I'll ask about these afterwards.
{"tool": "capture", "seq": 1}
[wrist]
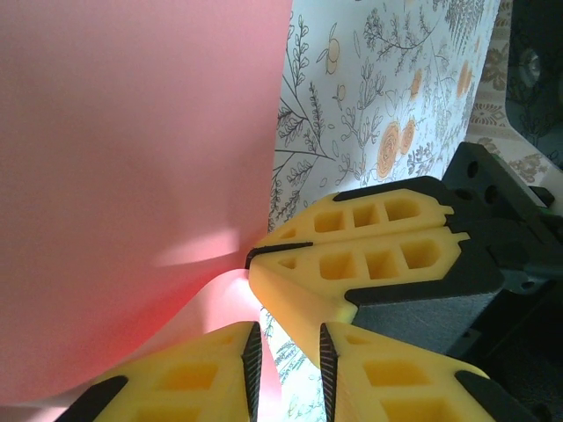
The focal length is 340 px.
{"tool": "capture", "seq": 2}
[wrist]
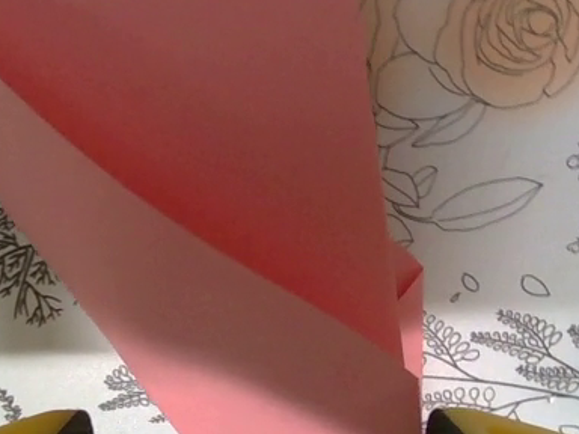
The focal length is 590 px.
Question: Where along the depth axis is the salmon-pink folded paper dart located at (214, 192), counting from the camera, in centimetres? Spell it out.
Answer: ten centimetres

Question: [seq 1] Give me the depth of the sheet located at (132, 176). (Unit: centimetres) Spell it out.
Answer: eight centimetres

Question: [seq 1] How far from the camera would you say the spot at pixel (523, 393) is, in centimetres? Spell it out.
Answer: ten centimetres

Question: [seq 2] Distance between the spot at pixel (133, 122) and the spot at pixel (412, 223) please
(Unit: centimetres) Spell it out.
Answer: five centimetres

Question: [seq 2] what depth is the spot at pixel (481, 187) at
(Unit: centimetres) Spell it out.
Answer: eleven centimetres

